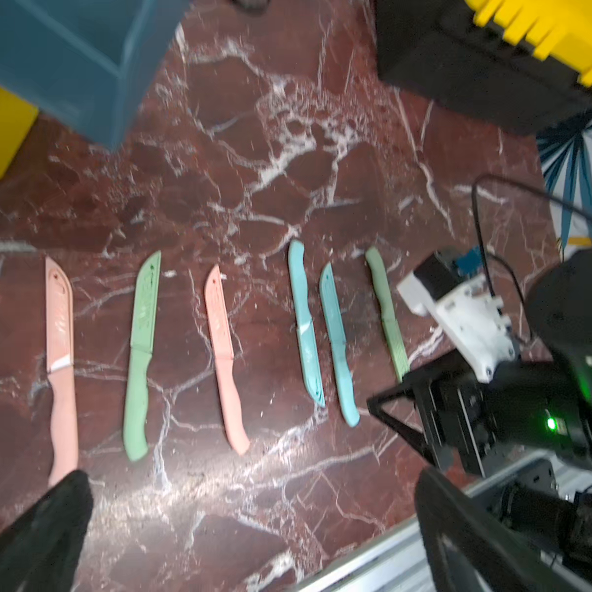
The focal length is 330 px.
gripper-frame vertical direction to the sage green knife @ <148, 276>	down
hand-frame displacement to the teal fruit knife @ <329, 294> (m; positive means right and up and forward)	(0.091, -0.085, 0.280)
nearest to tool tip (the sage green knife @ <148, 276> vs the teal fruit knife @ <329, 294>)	sage green knife
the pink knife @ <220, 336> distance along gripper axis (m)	0.210
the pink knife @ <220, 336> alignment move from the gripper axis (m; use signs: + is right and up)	(-0.030, -0.092)
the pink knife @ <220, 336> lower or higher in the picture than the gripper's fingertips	higher
